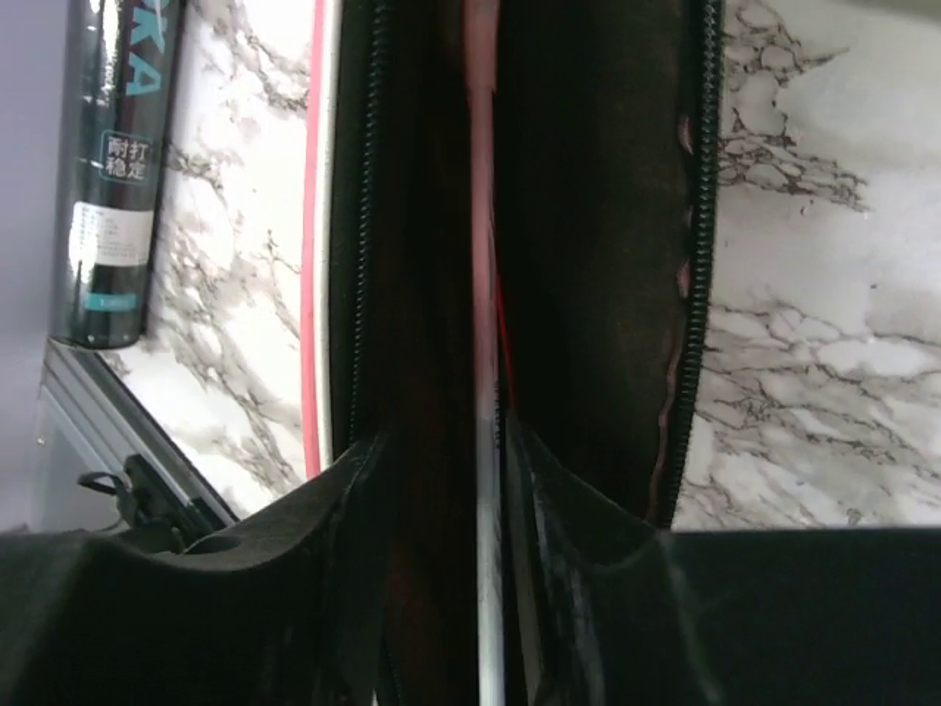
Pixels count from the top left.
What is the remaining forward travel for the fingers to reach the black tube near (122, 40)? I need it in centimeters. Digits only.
33.2

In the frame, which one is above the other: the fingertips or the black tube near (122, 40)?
the black tube near (122, 40)

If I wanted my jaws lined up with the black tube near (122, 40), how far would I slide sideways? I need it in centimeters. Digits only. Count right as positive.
-22.9

